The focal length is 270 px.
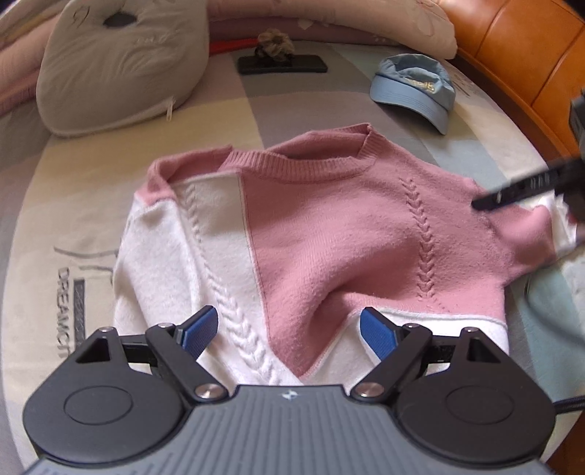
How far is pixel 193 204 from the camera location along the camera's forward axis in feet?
0.81

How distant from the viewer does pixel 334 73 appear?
0.43 metres

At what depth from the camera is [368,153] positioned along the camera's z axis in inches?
12.16

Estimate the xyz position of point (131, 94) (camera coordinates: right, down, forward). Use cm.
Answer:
(-21.2, -20.5, 27.9)

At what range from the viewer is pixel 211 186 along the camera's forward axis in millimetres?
249

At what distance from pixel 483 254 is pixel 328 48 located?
53.4cm

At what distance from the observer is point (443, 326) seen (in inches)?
6.84

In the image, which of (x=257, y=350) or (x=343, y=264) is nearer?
(x=257, y=350)

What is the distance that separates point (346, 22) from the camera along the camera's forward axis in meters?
0.46

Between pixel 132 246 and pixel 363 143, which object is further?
pixel 363 143

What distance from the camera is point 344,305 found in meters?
0.21

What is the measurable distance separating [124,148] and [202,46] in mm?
196

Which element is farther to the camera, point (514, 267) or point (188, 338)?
point (514, 267)

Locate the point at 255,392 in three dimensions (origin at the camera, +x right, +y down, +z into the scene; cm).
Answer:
(-0.9, 3.7, 6.2)

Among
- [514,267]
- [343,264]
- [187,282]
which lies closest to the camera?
[187,282]

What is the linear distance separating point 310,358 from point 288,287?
0.06 metres

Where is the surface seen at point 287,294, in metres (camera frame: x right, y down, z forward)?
(-0.002, 0.037, 0.211)

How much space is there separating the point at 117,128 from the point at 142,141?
6.6cm

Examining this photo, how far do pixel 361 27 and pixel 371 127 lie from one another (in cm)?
42.5

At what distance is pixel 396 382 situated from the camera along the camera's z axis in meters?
0.07

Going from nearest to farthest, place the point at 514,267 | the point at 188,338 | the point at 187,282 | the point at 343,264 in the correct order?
the point at 188,338, the point at 187,282, the point at 343,264, the point at 514,267

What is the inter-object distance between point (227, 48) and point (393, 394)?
1.972ft

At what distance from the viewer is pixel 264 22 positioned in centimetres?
43.8
